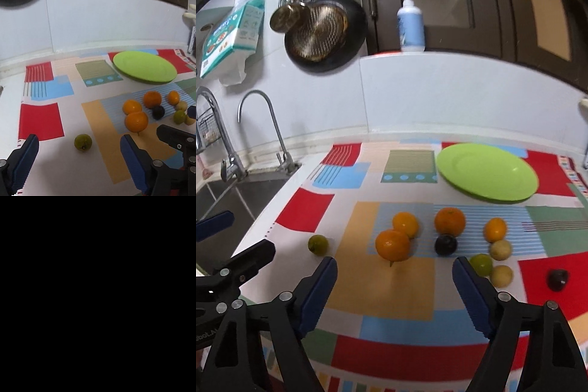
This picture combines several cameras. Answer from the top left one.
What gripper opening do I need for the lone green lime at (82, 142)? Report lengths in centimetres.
About 2.7 cm.
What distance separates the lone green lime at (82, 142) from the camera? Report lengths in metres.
About 0.195 m.
